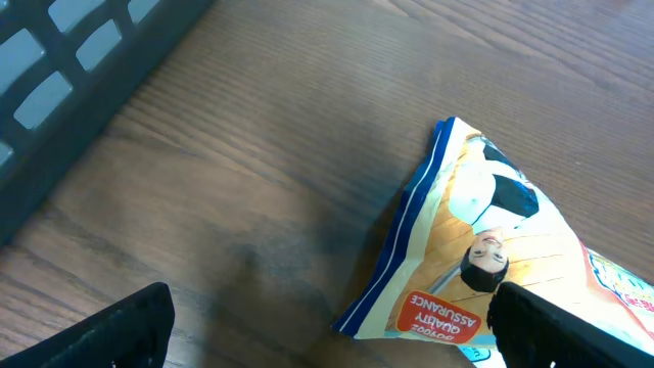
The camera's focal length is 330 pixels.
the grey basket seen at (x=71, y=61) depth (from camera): 15.0 centimeters
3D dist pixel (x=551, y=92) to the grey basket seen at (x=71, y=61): 30.1 centimeters
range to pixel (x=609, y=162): 22.7 centimeters
